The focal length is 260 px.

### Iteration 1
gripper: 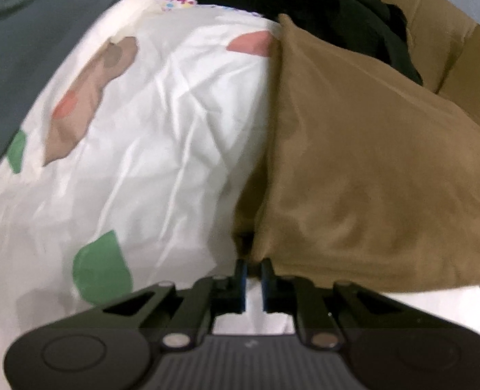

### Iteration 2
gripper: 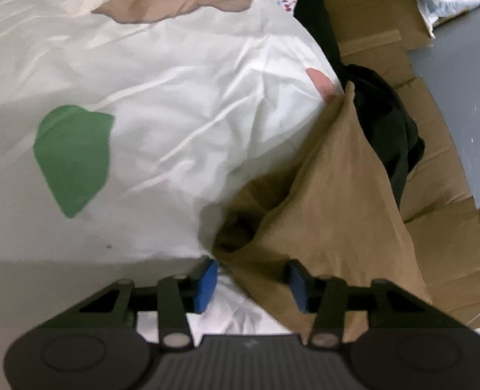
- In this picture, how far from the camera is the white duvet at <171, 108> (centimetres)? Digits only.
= 17.7
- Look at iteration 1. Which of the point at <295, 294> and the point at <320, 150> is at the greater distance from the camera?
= point at <320, 150>
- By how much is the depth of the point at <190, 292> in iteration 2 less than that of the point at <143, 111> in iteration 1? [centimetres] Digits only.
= 11.8
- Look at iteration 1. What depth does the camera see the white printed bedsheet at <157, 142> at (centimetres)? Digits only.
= 22.3
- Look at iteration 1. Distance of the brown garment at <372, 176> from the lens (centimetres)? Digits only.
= 21.5
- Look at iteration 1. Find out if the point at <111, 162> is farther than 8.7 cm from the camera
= Yes.
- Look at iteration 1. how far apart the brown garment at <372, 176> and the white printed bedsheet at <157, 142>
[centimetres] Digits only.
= 20.2
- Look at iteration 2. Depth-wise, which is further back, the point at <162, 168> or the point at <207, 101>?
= point at <207, 101>
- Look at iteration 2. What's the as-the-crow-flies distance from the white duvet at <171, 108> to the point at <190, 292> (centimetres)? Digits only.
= 13.2
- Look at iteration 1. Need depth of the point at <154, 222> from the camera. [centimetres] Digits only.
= 19.3
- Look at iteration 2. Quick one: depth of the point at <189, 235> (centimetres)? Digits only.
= 14.9
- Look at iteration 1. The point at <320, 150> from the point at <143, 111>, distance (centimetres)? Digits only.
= 16.6
